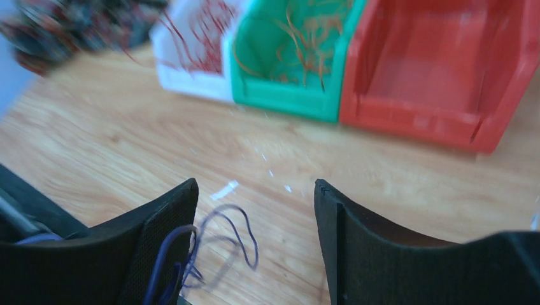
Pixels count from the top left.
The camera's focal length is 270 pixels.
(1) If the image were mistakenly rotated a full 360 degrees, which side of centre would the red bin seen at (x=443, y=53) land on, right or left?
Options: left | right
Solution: right
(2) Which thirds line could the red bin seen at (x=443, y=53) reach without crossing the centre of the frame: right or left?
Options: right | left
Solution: right
